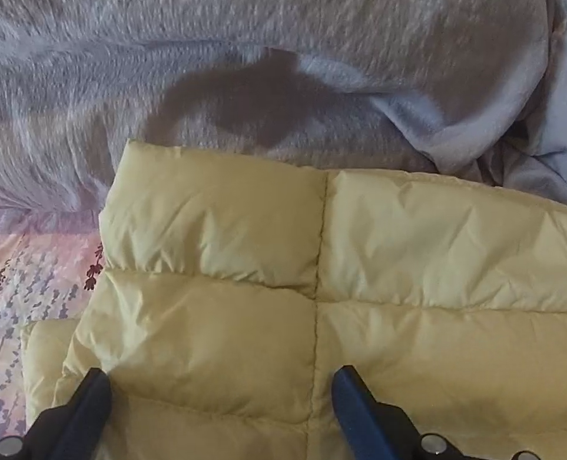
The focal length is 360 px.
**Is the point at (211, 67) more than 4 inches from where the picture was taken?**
Yes

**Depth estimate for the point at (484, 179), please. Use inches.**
8.7 inches

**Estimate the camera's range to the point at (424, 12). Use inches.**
5.2 inches

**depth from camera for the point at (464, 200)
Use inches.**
5.1 inches

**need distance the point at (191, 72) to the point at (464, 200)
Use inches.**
5.3 inches

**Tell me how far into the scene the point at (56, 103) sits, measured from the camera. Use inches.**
6.3 inches

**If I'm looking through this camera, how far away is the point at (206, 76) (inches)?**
6.4 inches

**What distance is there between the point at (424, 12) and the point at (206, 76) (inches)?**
4.2 inches

